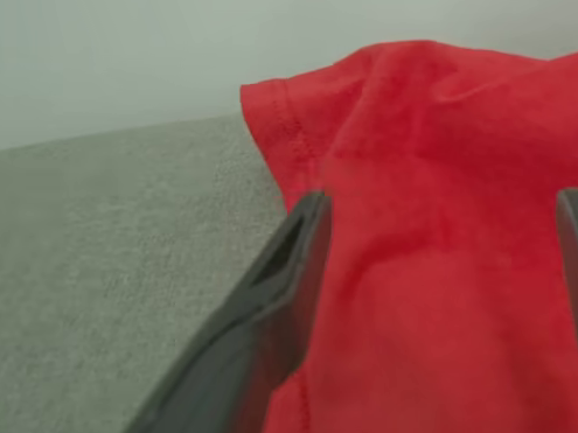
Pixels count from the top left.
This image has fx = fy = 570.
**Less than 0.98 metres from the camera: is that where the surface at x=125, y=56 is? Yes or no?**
yes

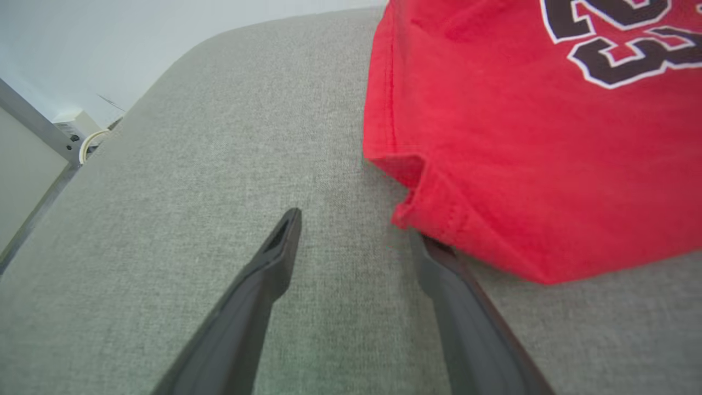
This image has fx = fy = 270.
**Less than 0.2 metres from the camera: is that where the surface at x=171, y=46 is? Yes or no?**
no

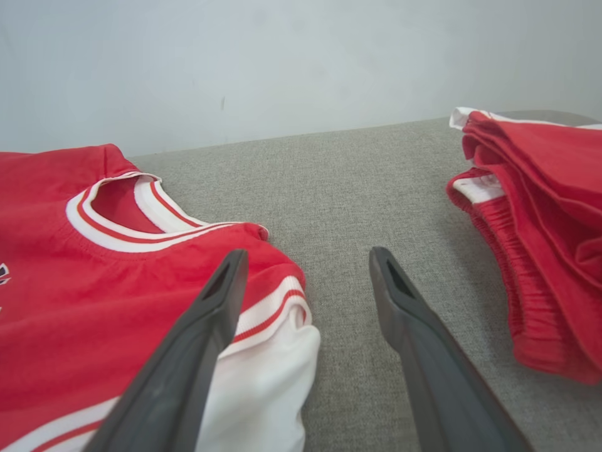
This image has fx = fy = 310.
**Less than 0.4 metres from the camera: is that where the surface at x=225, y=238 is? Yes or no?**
yes

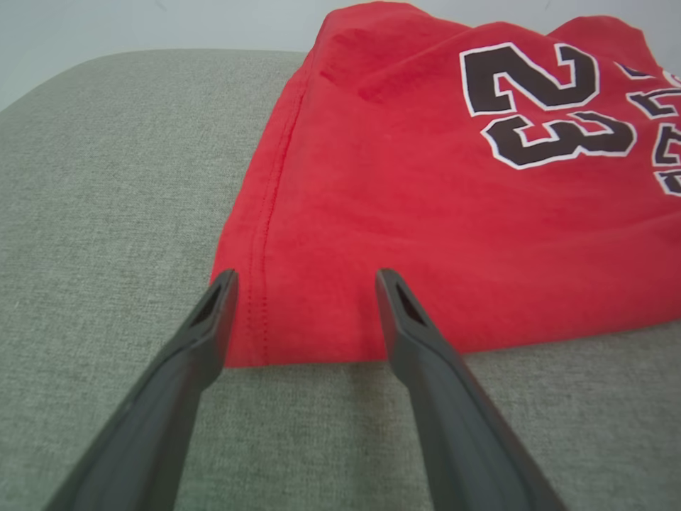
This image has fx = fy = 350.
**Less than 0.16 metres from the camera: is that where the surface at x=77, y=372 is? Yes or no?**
yes

